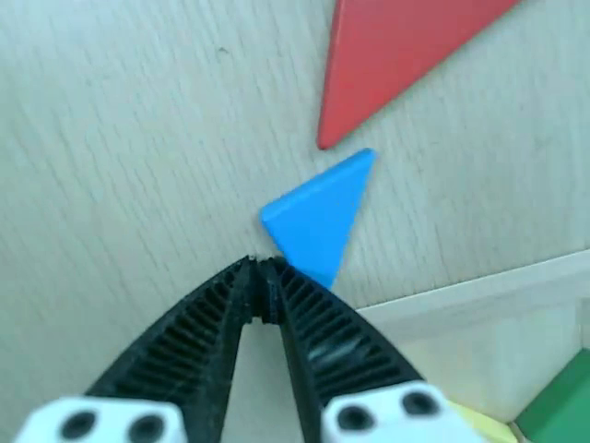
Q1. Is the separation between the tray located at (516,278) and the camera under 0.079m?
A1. no

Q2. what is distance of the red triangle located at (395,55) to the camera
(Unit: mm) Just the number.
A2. 102

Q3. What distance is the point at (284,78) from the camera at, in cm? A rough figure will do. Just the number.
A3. 11

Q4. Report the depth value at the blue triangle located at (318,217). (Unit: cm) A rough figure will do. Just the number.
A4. 11

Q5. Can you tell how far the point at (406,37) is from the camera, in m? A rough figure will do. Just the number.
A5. 0.10

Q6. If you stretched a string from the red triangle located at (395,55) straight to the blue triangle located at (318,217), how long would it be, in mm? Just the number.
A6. 45

